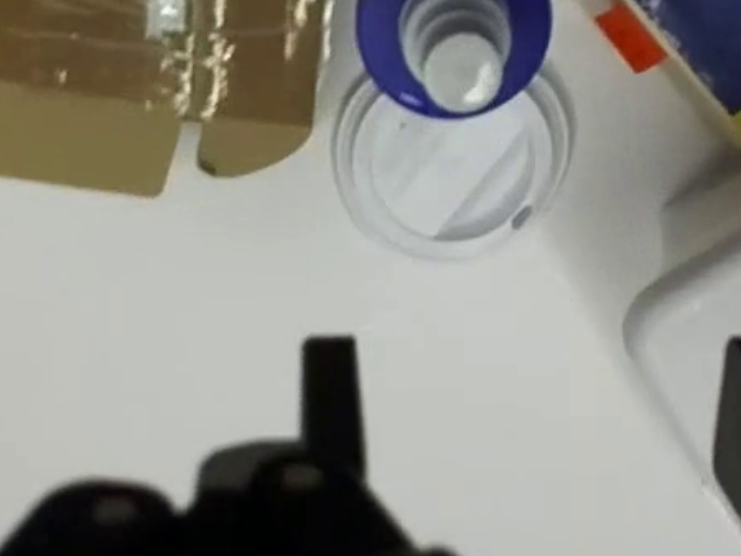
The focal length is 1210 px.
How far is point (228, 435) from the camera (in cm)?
52.1
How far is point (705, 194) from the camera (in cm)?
43.9
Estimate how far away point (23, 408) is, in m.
0.521
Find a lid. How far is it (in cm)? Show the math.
Location: (448, 183)
Edge pixels: (336, 172), (567, 163)
Apparent size = √((567 - 336)² + (172 - 163)²) = 231 px
True size ≈ 8.7 cm
Distance = focal length · true size / apparent size = 1210 · 8.7 / 231 = 45.6 cm
